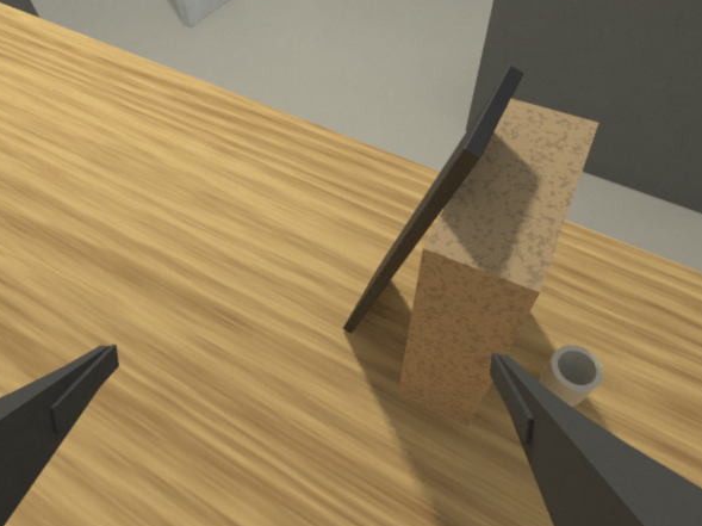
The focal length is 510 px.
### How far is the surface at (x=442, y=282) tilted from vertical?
About 0 degrees

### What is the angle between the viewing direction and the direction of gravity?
About 36 degrees

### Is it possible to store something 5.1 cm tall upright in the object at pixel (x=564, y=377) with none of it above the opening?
No

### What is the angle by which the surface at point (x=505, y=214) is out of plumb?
About 90 degrees

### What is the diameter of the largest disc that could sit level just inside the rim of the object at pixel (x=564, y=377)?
About 2.5 cm

